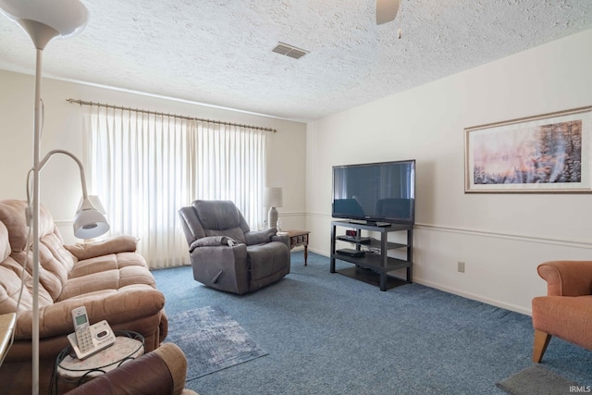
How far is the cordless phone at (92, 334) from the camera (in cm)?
123.4
